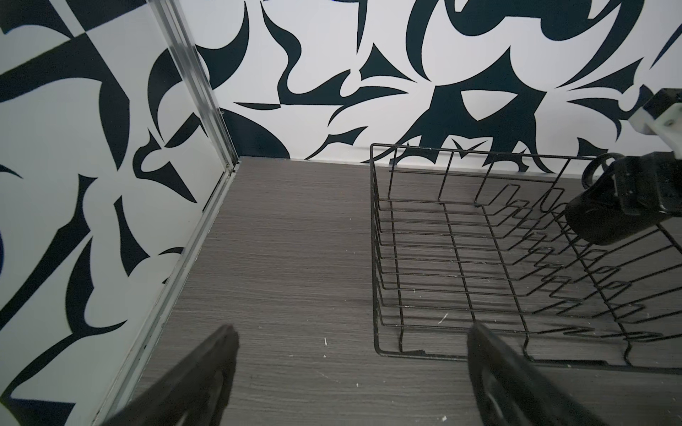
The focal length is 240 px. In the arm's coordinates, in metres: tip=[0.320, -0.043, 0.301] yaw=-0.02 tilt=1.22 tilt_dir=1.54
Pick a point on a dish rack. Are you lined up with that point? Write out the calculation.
Dish rack: at (479, 255)
Spot straight below the gripper: (339, 407)
Gap right in the image ≈ 0.257 m
Gap up in the image ≈ 0.210 m
Image right, in the arm's axes = (cos(yaw), sin(yaw)) = (cos(-0.02), sin(-0.02)) = (1.000, -0.020)
Image up, in the arm's axes = (-sin(yaw), cos(yaw)) = (0.020, 1.000)
Move = gap right × image right + gap up × image up = 0.257 × (1.000, -0.020) + 0.210 × (0.020, 1.000) = (0.261, 0.205) m
Goal = tip + move = (0.320, -0.043) + (0.261, 0.205) = (0.581, 0.162) m
Distance to move = √(0.261² + 0.205²) = 0.332 m
Lined up (within 0.02 m)? 0.332 ≥ 0.02, so no
